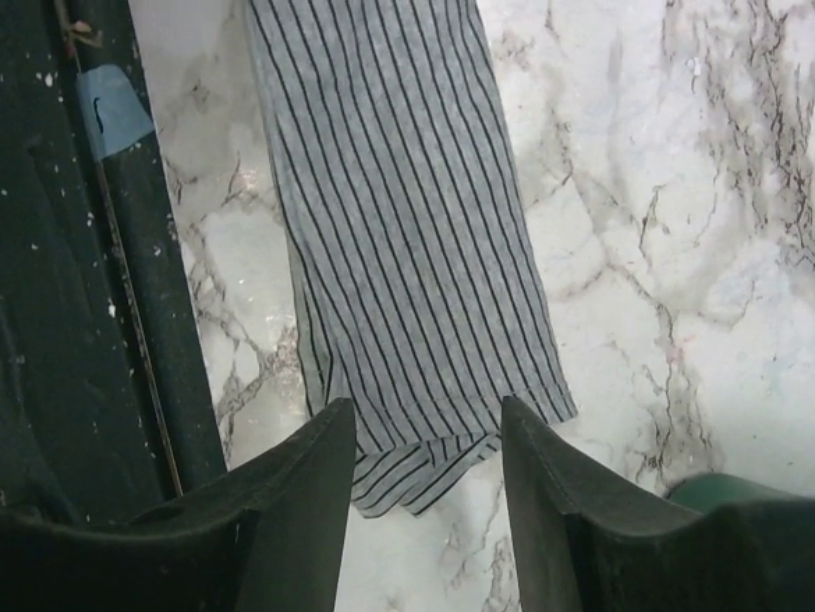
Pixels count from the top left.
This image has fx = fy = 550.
Quick one: fingertip distance to the striped underwear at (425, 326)? Reply in plain English.
I estimate 8.4 centimetres.
